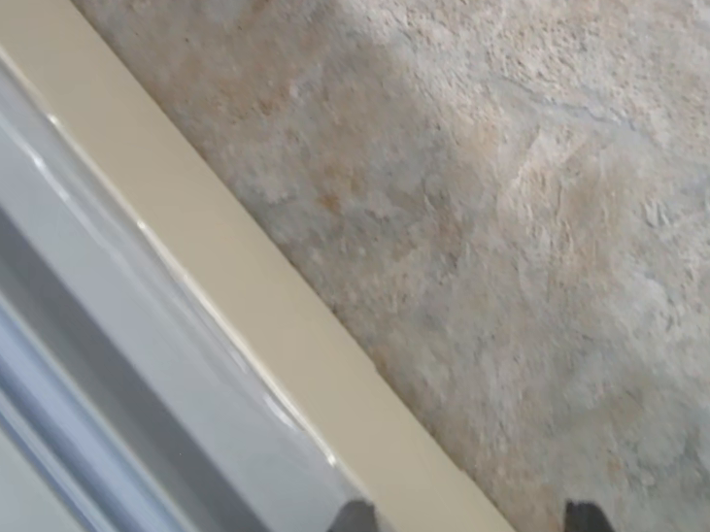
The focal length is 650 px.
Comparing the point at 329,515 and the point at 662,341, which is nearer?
the point at 329,515

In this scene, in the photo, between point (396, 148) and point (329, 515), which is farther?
point (396, 148)

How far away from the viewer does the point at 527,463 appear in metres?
0.16

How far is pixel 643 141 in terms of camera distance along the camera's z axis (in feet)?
0.49

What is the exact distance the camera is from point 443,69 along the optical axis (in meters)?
0.16

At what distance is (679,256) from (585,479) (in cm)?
5.6

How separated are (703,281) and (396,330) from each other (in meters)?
0.08

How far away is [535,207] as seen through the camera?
0.16 metres

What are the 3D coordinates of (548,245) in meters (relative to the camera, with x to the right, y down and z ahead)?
(0.048, -0.005, 0.156)

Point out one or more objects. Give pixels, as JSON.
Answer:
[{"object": "plastic wrap", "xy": [66, 197]}]

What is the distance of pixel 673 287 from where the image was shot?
0.500 feet

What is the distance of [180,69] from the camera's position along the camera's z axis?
0.17 m

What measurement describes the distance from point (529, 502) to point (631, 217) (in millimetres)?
69

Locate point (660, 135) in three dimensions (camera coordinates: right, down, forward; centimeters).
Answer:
(7.6, -3.0, 14.9)

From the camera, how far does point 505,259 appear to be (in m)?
0.16

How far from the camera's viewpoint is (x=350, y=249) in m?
0.16
